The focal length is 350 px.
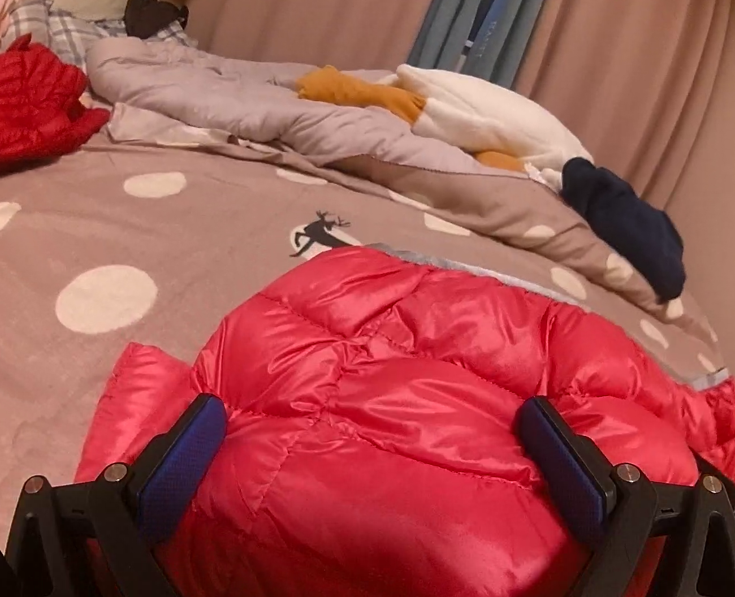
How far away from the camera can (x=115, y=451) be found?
0.087 meters

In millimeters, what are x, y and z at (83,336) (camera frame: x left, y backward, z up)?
(151, -139, -20)

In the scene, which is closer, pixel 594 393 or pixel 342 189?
pixel 594 393

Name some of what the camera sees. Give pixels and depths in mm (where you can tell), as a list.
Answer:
- crumpled red garment (4, 104)
- dotted bedspread (66, 251)
- lilac duvet (219, 86): 548 mm

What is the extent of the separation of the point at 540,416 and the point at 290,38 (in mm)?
1415

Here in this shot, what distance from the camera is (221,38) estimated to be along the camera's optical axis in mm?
1012

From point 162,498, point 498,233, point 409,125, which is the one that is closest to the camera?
point 162,498

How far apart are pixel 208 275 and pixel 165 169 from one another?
0.663ft

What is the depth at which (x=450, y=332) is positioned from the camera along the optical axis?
127 mm

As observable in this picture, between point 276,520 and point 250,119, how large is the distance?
539 mm

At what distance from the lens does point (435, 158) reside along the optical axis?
43.3cm

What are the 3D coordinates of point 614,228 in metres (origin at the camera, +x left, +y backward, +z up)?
(-0.419, -0.477, 0.120)

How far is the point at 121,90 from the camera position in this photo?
45.9cm

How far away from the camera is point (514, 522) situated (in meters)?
0.072

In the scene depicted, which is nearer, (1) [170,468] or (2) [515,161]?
(1) [170,468]

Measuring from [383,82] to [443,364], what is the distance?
2.182 ft

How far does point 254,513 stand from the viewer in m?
0.076

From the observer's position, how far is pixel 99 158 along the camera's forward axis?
0.977 ft
